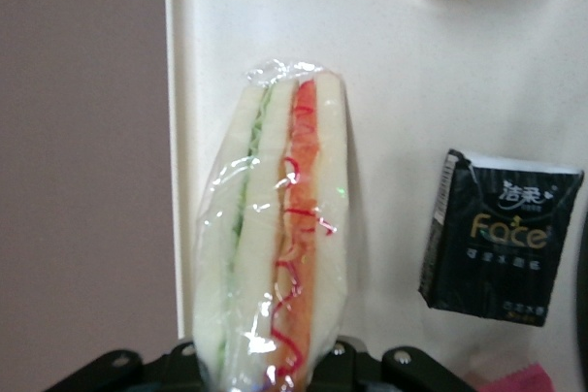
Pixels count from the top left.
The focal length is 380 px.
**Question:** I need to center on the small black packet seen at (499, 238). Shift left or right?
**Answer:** right

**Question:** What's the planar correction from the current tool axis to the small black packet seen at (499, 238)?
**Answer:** right by 9.5 cm, then up by 3.1 cm

